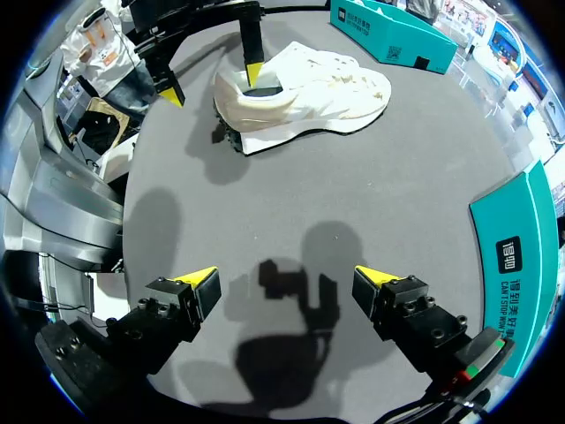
<question>The shoe located at column 318, row 84 to the spot at pixel column 180, row 211, how far, in cm?</question>
<answer>25.7</answer>
<question>What's the camera depth reading for the spot at pixel column 384, row 155, in cm?</question>
<answer>25.1</answer>
<question>What is the true 3D distance from the spot at pixel column 335, row 155 to the spot at pixel column 297, row 362, in cm?</question>
<answer>28.6</answer>
<question>Report the depth value at the spot at pixel column 335, row 155. Answer in cm.</question>
<answer>25.6</answer>
<question>The spot at pixel column 238, row 268 or the spot at pixel column 208, row 295, farther from camera?</question>
<answer>spot at pixel column 238, row 268</answer>
